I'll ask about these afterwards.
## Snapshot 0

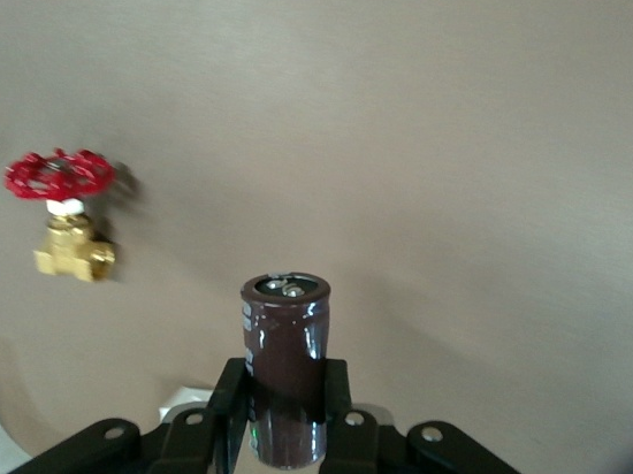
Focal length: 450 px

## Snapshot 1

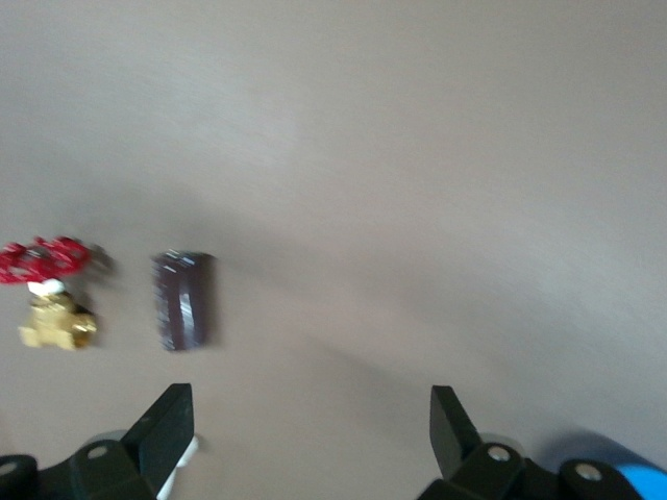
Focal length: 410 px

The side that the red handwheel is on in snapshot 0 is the left.
